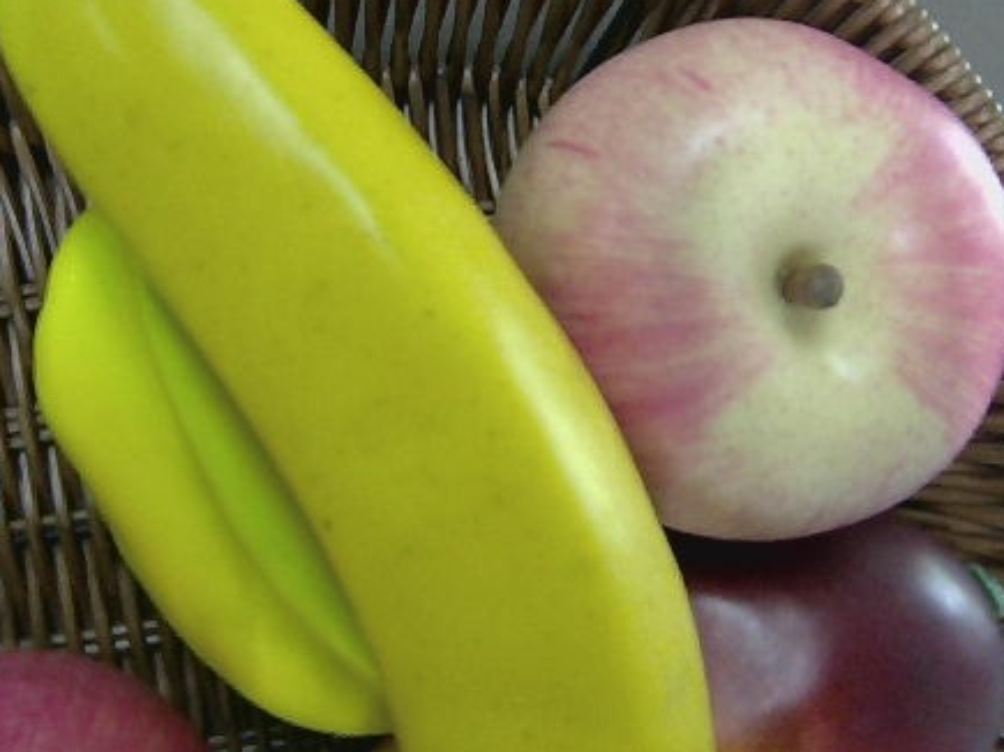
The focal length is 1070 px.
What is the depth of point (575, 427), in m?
0.13
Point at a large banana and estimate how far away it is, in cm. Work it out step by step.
Pixel: (439, 432)
Edge pixels: (240, 403), (506, 255)
Size in the image = sqrt((506 - 240)**2 + (403 - 255)**2) = 304 px
True size ~ 3.9 cm
Distance from the camera = focal length * true size / size in the image = 1070 * 3.9 / 304 = 13.7 cm
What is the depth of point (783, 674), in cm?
16.6
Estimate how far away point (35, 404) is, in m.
0.21
